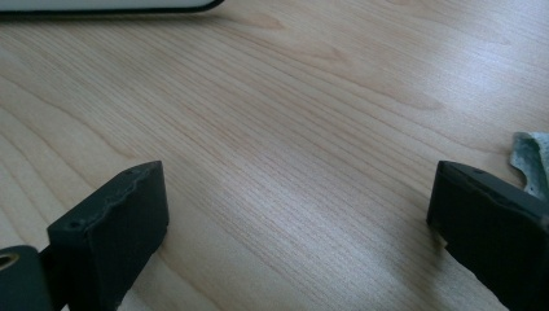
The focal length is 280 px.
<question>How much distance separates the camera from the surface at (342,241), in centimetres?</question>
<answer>Approx. 9.3cm.</answer>
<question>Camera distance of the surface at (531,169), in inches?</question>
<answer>Approx. 4.0in.</answer>
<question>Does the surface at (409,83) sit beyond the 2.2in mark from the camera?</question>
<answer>Yes.</answer>
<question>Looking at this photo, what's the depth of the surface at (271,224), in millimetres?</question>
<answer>Approx. 96mm.</answer>
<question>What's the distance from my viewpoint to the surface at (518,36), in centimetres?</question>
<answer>Approx. 13.7cm.</answer>
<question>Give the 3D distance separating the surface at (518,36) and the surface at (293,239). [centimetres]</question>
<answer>Approx. 14.9cm.</answer>
